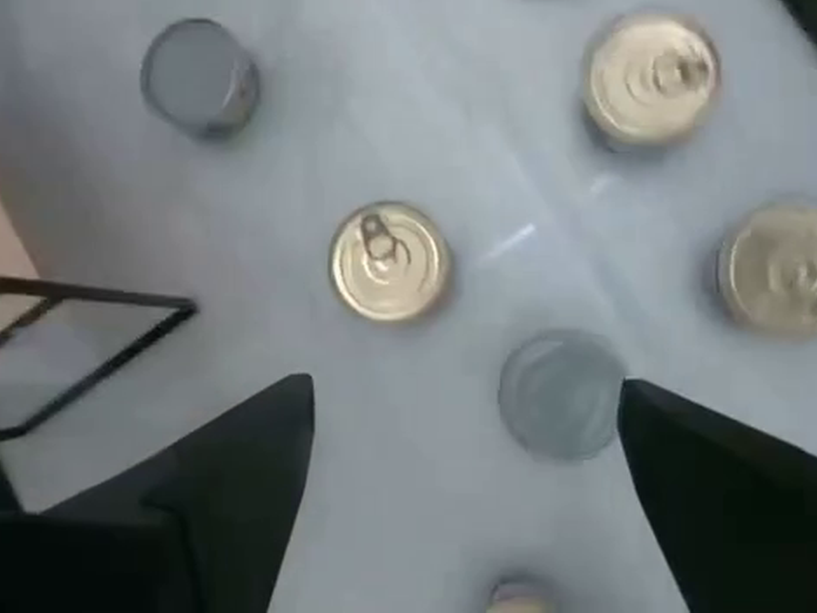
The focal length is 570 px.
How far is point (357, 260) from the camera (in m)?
0.395
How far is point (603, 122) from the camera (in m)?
0.374
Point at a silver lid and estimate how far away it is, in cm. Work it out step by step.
Location: (793, 256)
Edge pixels: (794, 206), (794, 336)
Apparent span = 336 − 206 = 130 px
Physical span ≈ 8.2 cm
Distance = focal length × physical span / apparent span = 570 × 8.2 / 130 = 36.0 cm
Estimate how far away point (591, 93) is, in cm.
37.6
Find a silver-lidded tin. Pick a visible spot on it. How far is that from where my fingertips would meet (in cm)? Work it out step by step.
Where the fingertips would meet: at (472, 398), depth ≈ 10.9 cm
Silver-lidded tin: at (201, 84), depth ≈ 43.6 cm
Forward = object depth − fingertip depth = 43.6 − 10.9 = 32.7 cm
Right of the fingertips ≈ -18.0 cm
Down from the fingertips ≈ -18.8 cm
Straight-line distance = √(forward² + right² + down²) = √(32.7² + (-18.0)² + (-18.8)²) = 41.8 cm
